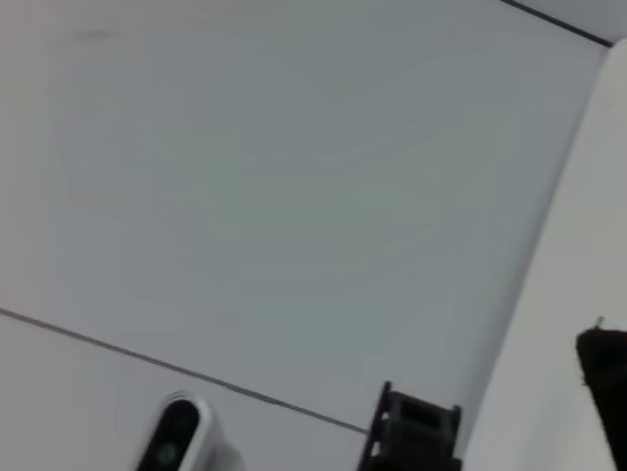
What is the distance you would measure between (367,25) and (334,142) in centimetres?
11.1

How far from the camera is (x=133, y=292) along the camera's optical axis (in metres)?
0.828

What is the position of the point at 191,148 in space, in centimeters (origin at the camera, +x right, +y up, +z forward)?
(-10.6, 7.6, 83.2)

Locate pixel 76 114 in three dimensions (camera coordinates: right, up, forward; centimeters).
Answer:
(-20.0, 10.3, 81.5)

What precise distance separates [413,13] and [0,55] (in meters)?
0.359

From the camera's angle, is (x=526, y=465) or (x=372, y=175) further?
(x=372, y=175)

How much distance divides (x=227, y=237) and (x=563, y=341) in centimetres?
29.7

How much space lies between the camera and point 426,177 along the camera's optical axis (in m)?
0.867

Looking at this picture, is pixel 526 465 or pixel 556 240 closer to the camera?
pixel 526 465

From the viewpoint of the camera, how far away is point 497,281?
0.881m

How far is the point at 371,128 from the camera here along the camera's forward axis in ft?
2.814

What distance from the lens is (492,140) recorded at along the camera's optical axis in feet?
2.874

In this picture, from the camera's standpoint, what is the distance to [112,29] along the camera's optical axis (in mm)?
817

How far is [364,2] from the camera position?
85.3cm

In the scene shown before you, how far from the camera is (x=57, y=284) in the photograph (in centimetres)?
81.7

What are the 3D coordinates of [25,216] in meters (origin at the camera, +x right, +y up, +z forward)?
(-0.239, 0.016, 0.811)

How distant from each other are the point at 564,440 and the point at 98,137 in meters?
0.449

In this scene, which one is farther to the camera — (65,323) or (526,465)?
(65,323)

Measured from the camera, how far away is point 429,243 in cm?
87.0

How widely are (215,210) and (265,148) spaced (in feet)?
0.229

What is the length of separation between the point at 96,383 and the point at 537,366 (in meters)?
0.367
